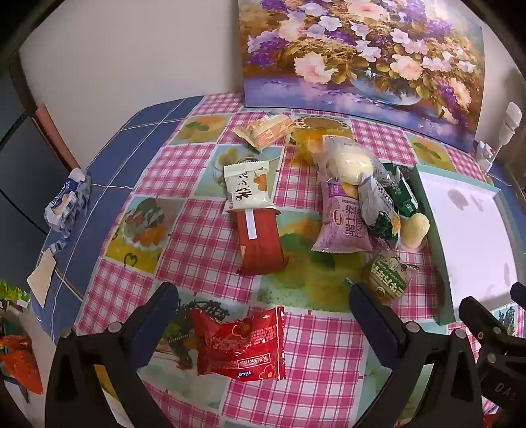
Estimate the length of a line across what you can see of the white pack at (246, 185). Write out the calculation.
Physical span: about 5.2 cm
Edges: (226, 188), (267, 184)
Span in the image = sqrt((267 - 226)^2 + (188 - 184)^2) = 41 px
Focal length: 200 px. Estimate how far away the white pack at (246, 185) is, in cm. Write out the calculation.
Depth = focal length * physical span / span in the image = 200 * 5.2 / 41 = 25.4 cm
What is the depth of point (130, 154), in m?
0.380
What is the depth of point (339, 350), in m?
0.157
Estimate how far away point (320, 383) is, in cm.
14.2
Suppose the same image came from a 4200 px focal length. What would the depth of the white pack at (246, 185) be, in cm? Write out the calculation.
Depth = focal length * physical span / span in the image = 4200 * 5.2 / 41 = 532.7 cm
